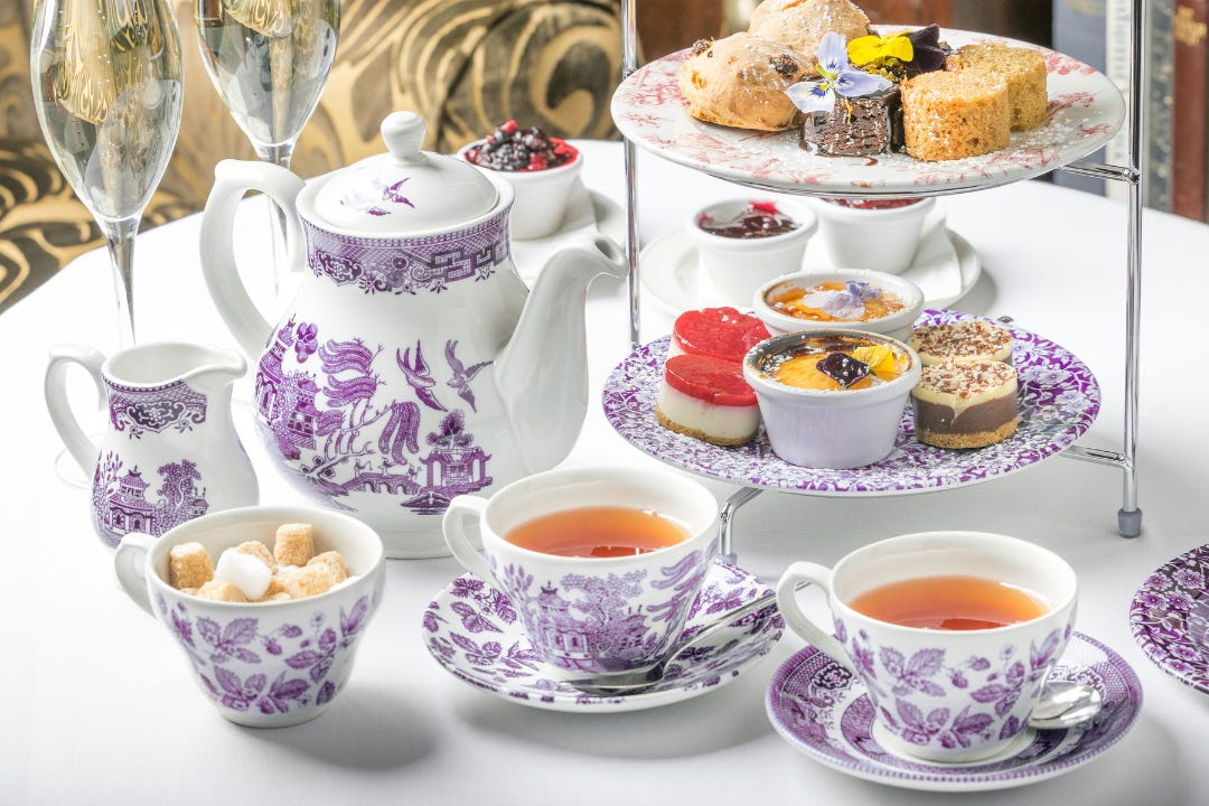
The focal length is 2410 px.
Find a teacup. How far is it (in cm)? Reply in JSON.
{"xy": [943, 663], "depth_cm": 90.0}
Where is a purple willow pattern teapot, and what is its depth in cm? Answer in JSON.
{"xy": [408, 334], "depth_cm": 107.3}
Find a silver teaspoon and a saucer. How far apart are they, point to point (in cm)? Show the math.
Silver teaspoon: at (662, 666), depth ~ 99.3 cm
Saucer: at (1030, 759), depth ~ 92.4 cm
Gap in the image plane ~ 14.3 cm
Depth gap = 99.3 - 92.4 = 6.9 cm
Distance = sqrt(gap in the image plane**2 + depth gap**2) = sqrt(14.3**2 + 6.9**2) = 15.9 cm
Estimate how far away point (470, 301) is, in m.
1.084
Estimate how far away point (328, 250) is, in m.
1.079
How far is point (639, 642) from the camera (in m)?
0.967
